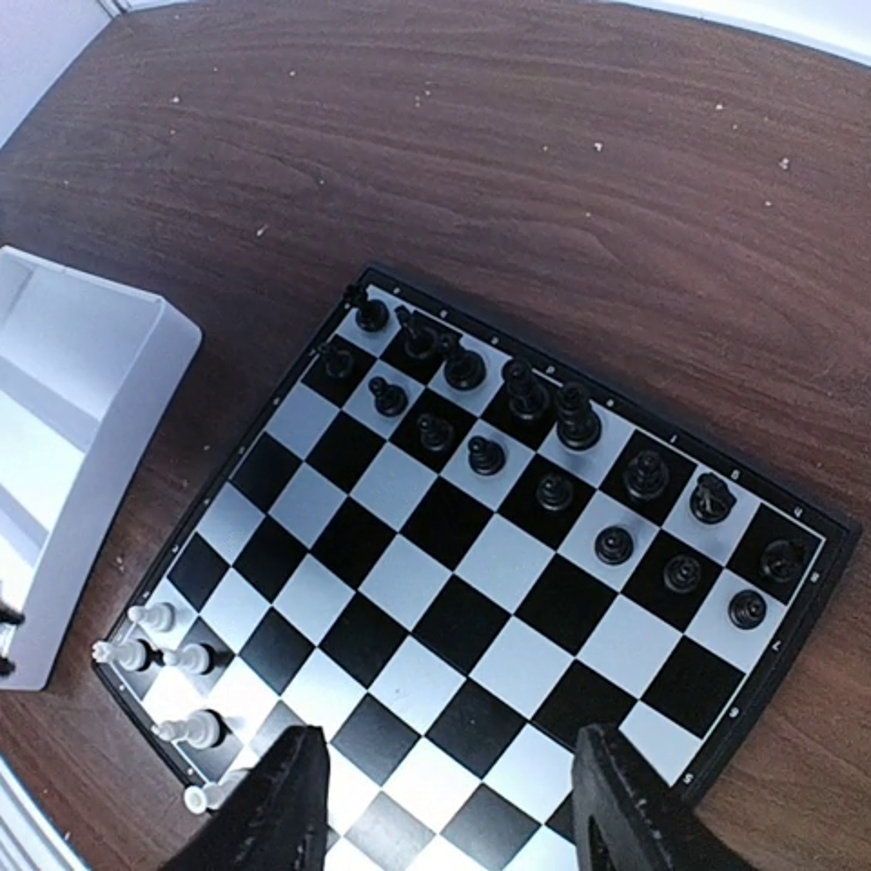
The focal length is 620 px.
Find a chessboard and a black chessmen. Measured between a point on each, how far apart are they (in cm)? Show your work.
Chessboard: at (458, 554), depth ≈ 26.1 cm
Black chessmen: at (579, 425), depth ≈ 25.5 cm
Gap in the image plane ≈ 7.5 cm
Depth gap = 26.1 - 25.5 = 0.6 cm
Straight-line distance = sqrt(gap in the image plane^2 + depth gap^2) = sqrt(7.5^2 + 0.6^2) = 7.5 cm
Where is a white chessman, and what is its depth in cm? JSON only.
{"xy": [200, 730], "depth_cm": 25.8}
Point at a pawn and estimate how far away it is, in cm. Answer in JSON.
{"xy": [389, 394], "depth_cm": 29.0}
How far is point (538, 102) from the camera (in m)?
0.360
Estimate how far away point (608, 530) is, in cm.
24.3
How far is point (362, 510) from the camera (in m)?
0.281
